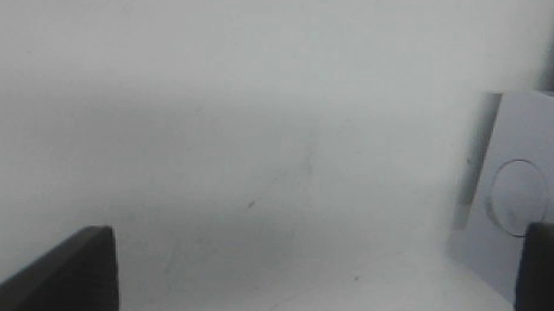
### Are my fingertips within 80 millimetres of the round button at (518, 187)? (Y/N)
N

